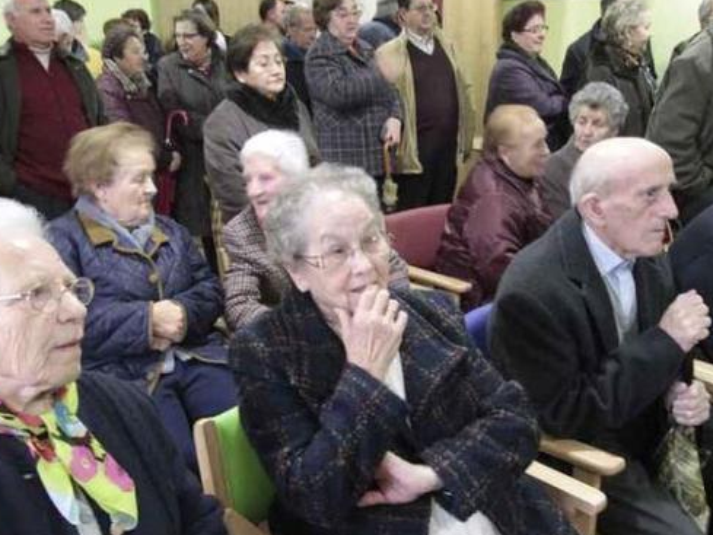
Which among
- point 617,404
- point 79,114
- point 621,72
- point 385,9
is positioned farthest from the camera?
point 385,9

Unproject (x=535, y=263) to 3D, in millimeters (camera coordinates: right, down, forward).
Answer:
(394, -9, 1877)

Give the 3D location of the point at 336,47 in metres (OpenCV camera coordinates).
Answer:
(-0.09, -0.97, 3.81)

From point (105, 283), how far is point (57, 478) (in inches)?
44.2

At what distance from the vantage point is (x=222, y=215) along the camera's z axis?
3.30 m

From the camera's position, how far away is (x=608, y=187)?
6.12 feet

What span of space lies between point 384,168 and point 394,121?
220 millimetres

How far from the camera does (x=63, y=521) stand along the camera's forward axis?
1.14m

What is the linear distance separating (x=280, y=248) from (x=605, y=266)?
29.9 inches

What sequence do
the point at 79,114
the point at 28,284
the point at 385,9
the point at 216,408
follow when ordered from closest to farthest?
1. the point at 28,284
2. the point at 216,408
3. the point at 79,114
4. the point at 385,9

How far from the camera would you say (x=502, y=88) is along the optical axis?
4242 mm

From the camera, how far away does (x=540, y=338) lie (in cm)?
179

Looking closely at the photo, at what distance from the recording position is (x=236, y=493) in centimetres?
157

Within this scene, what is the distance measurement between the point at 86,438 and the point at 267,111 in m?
2.18

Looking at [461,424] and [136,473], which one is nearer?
[136,473]

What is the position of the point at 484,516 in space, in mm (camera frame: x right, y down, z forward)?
(227, 441, 1495)

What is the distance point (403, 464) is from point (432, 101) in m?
2.94

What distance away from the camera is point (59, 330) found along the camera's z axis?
1.19m

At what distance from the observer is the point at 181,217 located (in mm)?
4414

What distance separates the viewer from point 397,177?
410cm

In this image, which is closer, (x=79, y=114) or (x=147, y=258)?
(x=147, y=258)

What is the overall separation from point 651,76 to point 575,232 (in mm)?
2882

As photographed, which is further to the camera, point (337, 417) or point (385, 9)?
point (385, 9)
